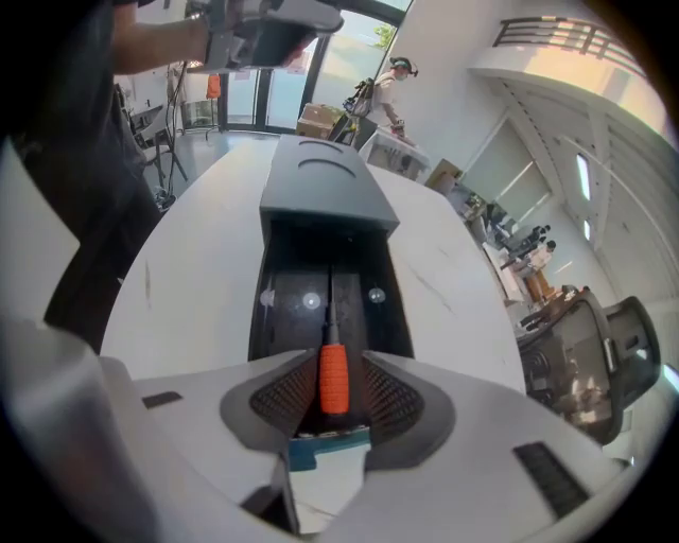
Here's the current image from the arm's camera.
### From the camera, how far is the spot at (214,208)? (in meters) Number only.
0.203

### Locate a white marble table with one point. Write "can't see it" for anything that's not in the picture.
(202,244)

